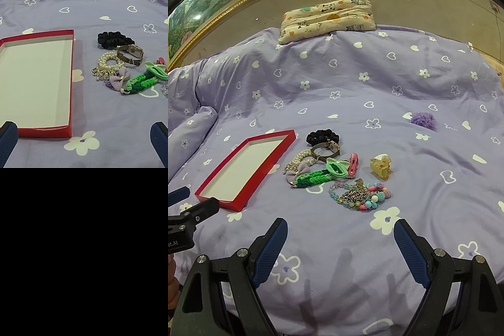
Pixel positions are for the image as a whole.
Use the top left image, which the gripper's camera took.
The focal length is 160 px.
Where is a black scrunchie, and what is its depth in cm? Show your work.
Pixel: (114, 38)
Endpoints: (97, 40), (133, 40)
Size in pixels = 133 − 97 = 36 px
Physical size ≈ 8.6 cm
Distance = focal length × physical size / size in pixels = 160 × 8.6 / 36 = 38.2 cm
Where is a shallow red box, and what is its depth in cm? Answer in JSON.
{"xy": [65, 131], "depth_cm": 19.2}
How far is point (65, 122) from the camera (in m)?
0.227
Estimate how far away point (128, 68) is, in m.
0.320
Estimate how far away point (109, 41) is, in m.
0.363
